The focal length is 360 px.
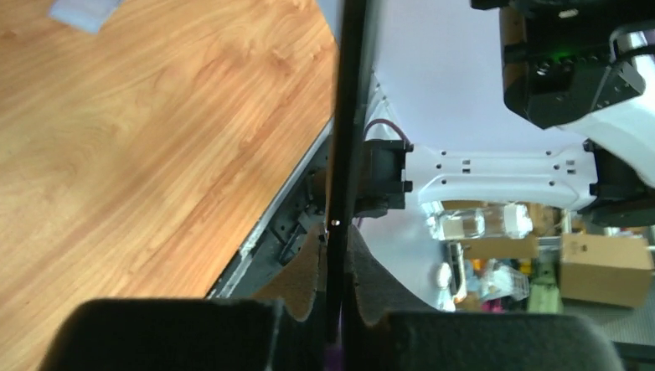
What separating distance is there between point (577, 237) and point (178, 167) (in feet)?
12.571

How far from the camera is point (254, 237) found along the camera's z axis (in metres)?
0.424

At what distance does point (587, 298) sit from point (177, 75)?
4.075 metres

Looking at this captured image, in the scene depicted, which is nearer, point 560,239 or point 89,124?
point 89,124

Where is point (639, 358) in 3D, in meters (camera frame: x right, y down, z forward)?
(2.678, 1.481, 2.974)

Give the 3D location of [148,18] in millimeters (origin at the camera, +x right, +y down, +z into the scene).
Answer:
(-173, -163, 355)

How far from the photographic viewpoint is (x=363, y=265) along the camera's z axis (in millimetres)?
99

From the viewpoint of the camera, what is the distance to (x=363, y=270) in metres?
0.095

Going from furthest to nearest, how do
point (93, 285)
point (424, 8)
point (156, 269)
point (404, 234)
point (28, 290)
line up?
point (404, 234), point (424, 8), point (156, 269), point (93, 285), point (28, 290)

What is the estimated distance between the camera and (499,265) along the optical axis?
341.8cm

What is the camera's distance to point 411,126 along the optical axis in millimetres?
762

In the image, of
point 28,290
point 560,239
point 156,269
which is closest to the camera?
point 28,290

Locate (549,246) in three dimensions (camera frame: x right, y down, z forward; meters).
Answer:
(2.106, 0.578, 3.328)

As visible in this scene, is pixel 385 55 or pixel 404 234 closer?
pixel 385 55

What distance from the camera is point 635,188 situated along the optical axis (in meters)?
0.336

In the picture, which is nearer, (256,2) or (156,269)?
(156,269)

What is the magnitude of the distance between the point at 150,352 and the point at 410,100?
73.0cm

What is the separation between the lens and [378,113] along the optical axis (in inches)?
27.59

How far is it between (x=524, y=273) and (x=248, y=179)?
377.6cm

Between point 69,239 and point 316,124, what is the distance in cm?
34.7

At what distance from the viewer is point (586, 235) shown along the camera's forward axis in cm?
322.3

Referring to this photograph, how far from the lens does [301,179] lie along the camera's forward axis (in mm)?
497

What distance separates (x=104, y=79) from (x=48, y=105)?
51 mm
